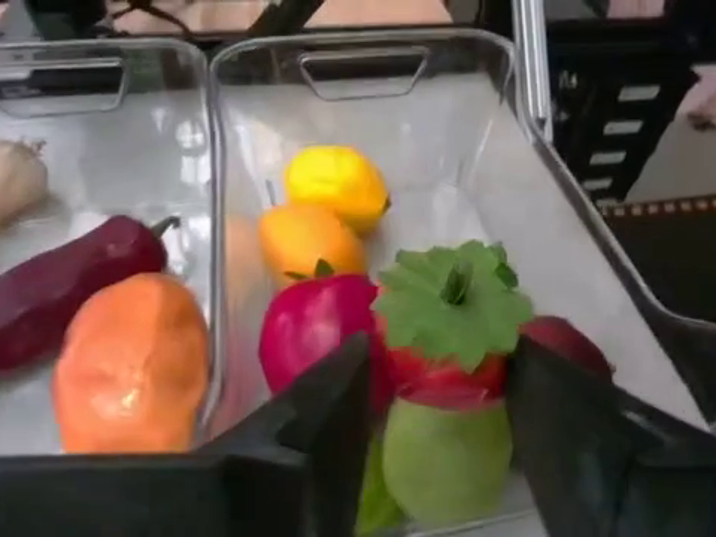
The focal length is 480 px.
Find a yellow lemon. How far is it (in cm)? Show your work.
Position in the image: (333, 178)
Endpoints: (291, 159), (387, 206)
Span in the image = sqrt((387 - 291)^2 + (206 - 159)^2) = 107 px
True span: about 6.4 cm
Distance = focal length * true span / span in the image = 480 * 6.4 / 107 = 28.7 cm
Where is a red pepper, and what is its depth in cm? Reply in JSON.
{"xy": [2, 334], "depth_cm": 22.4}
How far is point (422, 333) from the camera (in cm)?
8.8
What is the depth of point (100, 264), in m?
0.245
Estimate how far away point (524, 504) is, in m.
0.216
